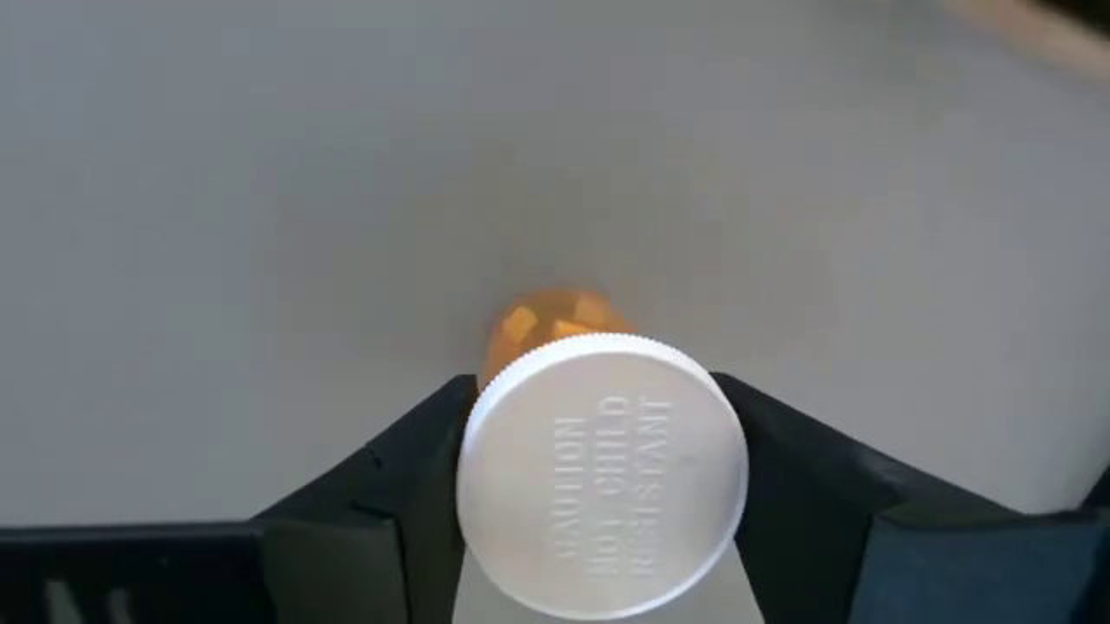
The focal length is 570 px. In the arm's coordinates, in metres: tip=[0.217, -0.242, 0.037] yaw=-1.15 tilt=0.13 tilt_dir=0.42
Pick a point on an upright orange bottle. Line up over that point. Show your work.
Upright orange bottle: at (602, 472)
Where the gripper would land: (607, 408)
Offset right in the picture ≈ -0.004 m
Offset up in the picture ≈ 0.003 m
Picture right, in the arm's axes = (cos(yaw), sin(yaw)) = (cos(-1.15), sin(-1.15)) = (0.408, -0.913)
Picture up, in the arm's axes = (-sin(yaw), cos(yaw)) = (0.913, 0.408)
Move = offset right · picture right + offset up · picture up = -0.004 · (0.408, -0.913) + 0.003 · (0.913, 0.408) = (0.001, 0.005) m
Target = tip + move = (0.217, -0.242) + (0.001, 0.005) = (0.218, -0.237) m
Length of the move = √(0.001² + 0.005²) = 0.005 m
Lined up before the move (within 0.02 m)? 0.005 < 0.02, so yes
